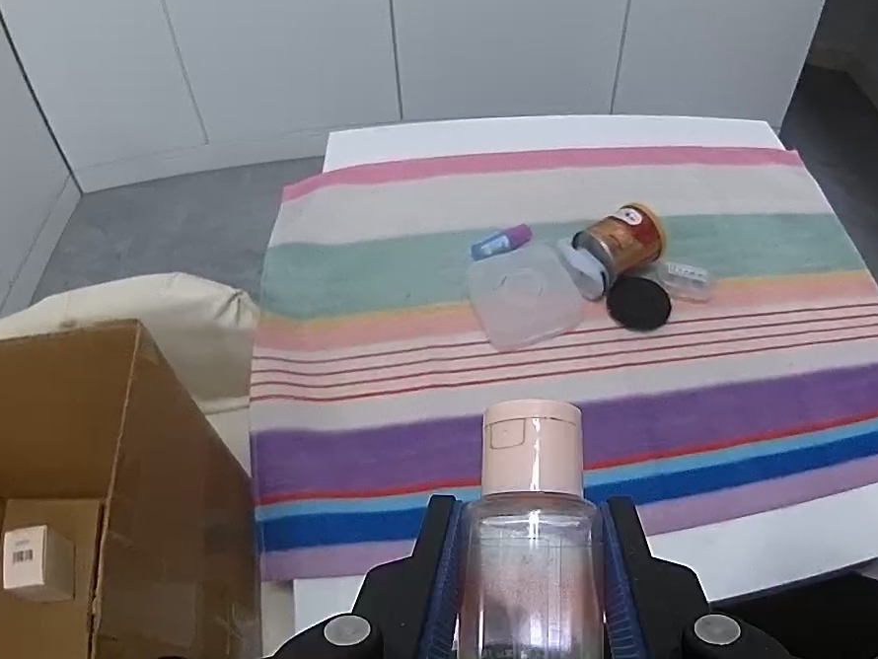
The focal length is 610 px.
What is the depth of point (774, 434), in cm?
45.1
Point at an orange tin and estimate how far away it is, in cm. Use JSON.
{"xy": [623, 238], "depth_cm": 48.7}
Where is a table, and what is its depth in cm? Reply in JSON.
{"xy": [826, 565], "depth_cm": 39.3}
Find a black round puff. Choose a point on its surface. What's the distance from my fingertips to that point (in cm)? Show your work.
Where the fingertips would meet: at (523, 521), depth ≈ 13.1 cm
Black round puff: at (638, 299), depth ≈ 50.8 cm
Forward = object depth - fingertip depth = 50.8 - 13.1 = 37.7 cm
Right of the fingertips ≈ 9.7 cm
Down from the fingertips ≈ -8.9 cm
Total distance = sqrt(forward^2 + right^2 + down^2) = sqrt(37.7^2 + 9.7^2 + (-8.9)^2) = 39.9 cm
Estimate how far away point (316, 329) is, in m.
0.483
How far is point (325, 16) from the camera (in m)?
1.001
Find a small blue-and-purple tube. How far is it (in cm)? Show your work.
Location: (502, 240)
Edge pixels: (469, 255), (531, 231)
Size in pixels = sqrt((531 - 469)^2 + (255 - 231)^2) = 66 px
Physical size ≈ 6.1 cm
Distance from the camera = focal length * physical size / size in pixels = 610 * 6.1 / 66 = 56.4 cm
